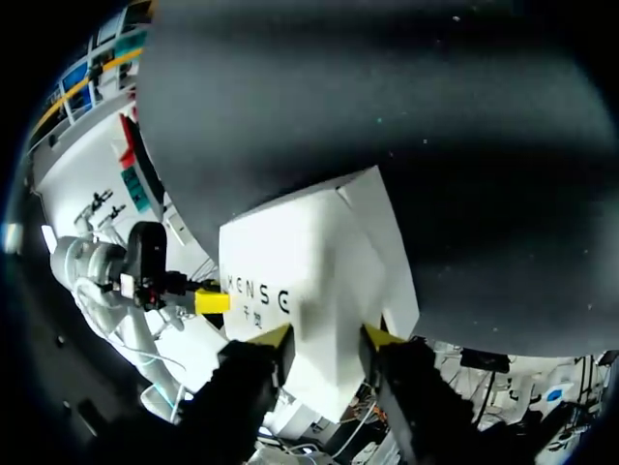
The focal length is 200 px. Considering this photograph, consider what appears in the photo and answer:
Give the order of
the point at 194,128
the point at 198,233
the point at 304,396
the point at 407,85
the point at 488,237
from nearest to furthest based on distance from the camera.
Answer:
the point at 407,85, the point at 488,237, the point at 304,396, the point at 194,128, the point at 198,233

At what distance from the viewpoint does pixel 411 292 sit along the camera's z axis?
15.2 centimetres

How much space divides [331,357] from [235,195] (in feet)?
0.727

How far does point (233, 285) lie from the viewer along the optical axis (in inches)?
7.79

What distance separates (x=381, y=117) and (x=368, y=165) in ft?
0.105

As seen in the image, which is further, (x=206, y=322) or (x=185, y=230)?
(x=206, y=322)

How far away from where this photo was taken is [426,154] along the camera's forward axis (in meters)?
0.090

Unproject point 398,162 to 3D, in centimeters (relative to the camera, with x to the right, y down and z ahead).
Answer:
(4.3, -4.9, 10.2)

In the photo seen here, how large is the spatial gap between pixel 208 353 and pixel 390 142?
3.671 m

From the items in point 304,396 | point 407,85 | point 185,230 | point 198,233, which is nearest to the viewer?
point 407,85

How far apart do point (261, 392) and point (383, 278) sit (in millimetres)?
96

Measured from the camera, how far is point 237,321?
0.651 feet

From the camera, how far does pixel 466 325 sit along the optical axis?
145mm

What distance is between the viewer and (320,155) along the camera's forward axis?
0.130 metres

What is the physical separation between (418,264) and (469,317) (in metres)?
0.075

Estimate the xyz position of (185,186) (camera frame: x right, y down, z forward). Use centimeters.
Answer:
(-30.1, -13.5, 35.0)

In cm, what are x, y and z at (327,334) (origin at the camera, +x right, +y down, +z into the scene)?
(0.2, 4.6, 10.1)

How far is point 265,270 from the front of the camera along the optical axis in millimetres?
145

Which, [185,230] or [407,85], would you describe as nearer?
[407,85]

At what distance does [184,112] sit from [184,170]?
14.0cm

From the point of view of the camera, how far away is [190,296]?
18.2 cm

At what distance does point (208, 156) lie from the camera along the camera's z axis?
8.55 inches

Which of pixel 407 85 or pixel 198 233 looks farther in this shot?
pixel 198 233
